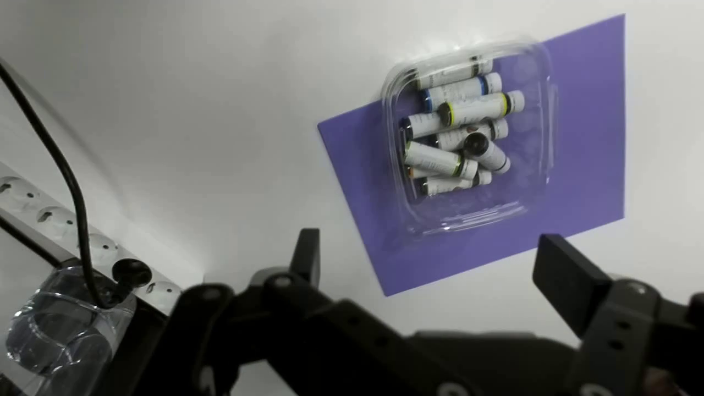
Question: what depth is the spot at [473, 169] at
Answer in millimetres.
Answer: Estimated at 408 mm.

Question: How far does the camera sit from the squarish plastic container (millimetres)?
Answer: It's roughly 467 mm from the lens.

Question: Point to a thin purple sheet, then give the depth in millimetres.
Answer: [591, 126], 460 mm

Question: How far is the spot at [64, 60] from me, looking through this camera (millimetres)?
Answer: 362 mm or so.

